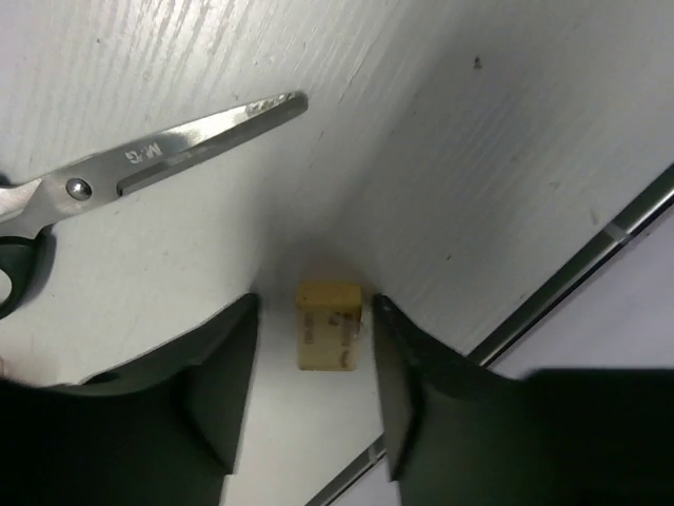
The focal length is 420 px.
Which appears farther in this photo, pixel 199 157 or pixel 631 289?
pixel 631 289

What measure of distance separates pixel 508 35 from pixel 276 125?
63 mm

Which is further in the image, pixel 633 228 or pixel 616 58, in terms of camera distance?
pixel 633 228

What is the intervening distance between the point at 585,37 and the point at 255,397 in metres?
0.170

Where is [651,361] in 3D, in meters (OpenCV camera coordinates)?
(0.127, 0.041, 0.161)

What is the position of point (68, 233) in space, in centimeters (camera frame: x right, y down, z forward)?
(-8.6, -0.8, 13.5)

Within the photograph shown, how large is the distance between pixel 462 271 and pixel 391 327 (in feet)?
0.154

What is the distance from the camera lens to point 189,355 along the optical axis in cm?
8.9

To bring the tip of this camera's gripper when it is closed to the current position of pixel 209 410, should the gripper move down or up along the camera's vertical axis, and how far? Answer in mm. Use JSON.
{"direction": "down", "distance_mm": 17}

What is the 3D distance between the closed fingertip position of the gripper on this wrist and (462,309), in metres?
0.054

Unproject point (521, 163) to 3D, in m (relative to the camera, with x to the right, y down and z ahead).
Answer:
(0.056, -0.027, 0.120)

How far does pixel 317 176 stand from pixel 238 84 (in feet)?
0.108

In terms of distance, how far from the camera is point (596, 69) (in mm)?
106

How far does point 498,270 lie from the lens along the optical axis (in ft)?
0.463

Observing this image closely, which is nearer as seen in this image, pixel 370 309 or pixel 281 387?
pixel 370 309

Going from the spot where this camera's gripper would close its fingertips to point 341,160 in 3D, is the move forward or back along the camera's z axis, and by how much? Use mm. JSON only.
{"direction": "back", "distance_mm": 29}

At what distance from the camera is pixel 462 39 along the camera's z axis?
0.335 ft

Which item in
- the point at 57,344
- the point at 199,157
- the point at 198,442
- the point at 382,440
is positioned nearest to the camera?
the point at 198,442

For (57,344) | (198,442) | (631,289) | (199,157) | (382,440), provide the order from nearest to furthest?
(198,442) → (199,157) → (631,289) → (57,344) → (382,440)

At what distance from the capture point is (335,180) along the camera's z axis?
124 millimetres

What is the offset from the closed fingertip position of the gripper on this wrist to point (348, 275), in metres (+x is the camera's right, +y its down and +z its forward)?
(0.012, -0.010, -0.006)

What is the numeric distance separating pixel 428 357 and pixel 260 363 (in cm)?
9.8

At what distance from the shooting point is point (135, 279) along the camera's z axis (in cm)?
14.6

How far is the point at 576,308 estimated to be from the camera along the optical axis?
0.147 metres

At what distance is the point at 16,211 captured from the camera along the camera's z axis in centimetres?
12.6

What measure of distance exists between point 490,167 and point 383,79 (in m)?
0.041

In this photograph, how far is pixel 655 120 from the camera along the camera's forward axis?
113mm
